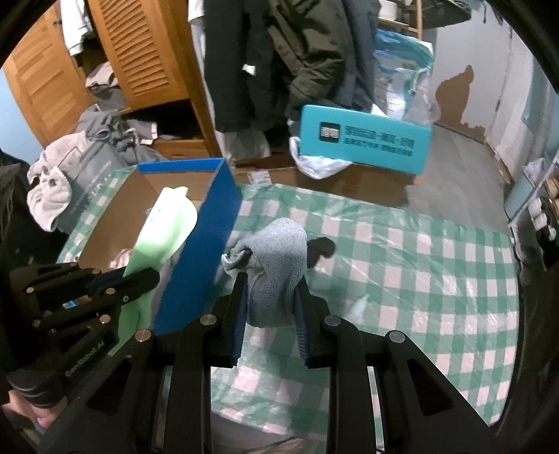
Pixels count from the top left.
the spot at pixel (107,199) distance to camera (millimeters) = 501
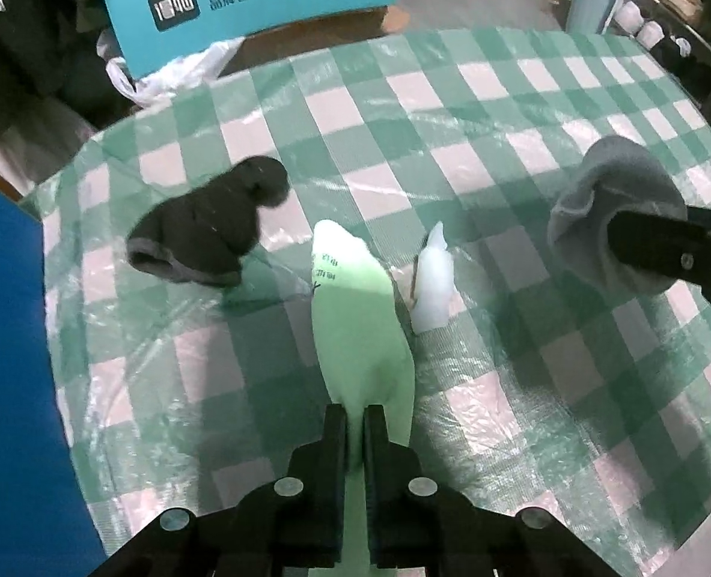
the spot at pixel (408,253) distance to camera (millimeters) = 195
